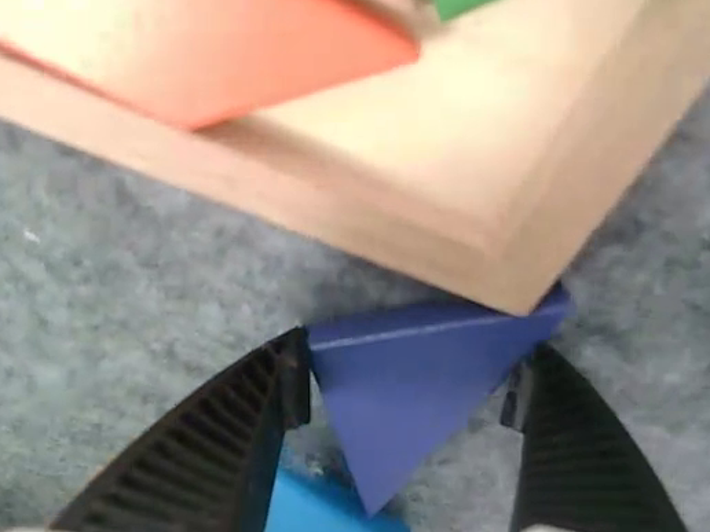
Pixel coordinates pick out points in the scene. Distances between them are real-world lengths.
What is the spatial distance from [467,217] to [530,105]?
0.021m

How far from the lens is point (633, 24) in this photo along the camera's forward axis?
0.277 feet

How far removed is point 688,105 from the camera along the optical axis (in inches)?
3.32

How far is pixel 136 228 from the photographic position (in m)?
0.110

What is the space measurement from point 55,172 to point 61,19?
31 millimetres

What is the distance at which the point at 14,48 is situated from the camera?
8.6 centimetres

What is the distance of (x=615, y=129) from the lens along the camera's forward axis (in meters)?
0.088

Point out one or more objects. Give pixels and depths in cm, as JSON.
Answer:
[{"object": "tray", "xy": [463, 195], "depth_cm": 10.2}, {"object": "dark blue triangle", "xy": [416, 396], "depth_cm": 12.5}]

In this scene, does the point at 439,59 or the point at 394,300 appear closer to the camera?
the point at 439,59

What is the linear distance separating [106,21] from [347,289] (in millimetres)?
59

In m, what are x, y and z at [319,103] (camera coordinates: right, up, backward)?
(-0.005, 0.025, -0.094)

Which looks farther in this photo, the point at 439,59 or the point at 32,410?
the point at 32,410

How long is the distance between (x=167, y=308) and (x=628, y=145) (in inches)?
3.37

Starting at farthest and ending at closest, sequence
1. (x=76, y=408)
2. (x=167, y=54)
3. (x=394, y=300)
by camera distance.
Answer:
(x=76, y=408), (x=394, y=300), (x=167, y=54)

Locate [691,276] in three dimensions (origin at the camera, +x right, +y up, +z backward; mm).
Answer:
(57, -2, -108)

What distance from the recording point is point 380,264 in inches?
4.39

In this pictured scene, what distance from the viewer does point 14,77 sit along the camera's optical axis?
8.7 centimetres

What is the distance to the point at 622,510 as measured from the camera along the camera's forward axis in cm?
8.2
